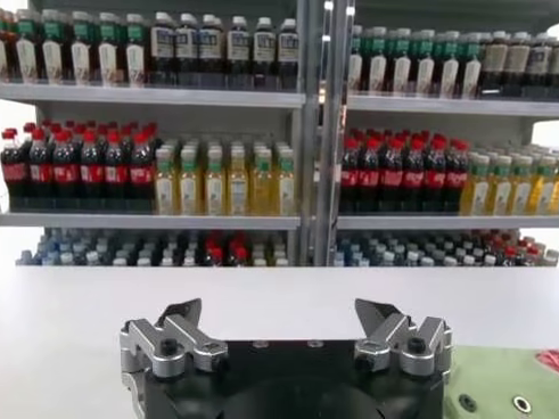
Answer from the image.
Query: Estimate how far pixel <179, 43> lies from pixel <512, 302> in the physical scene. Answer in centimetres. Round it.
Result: Roughly 97 cm
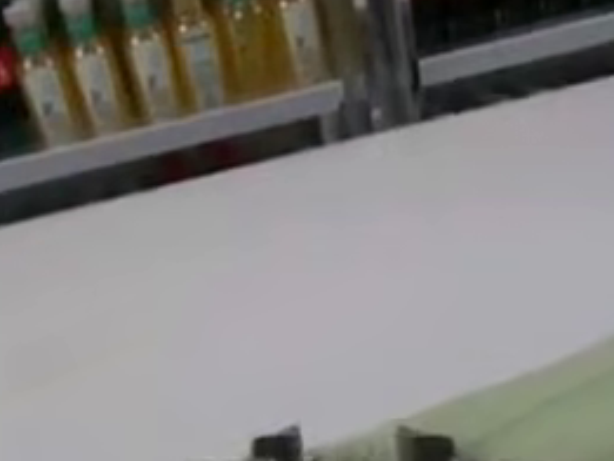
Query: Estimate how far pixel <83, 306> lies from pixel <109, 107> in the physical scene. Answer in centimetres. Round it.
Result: Roughly 71 cm
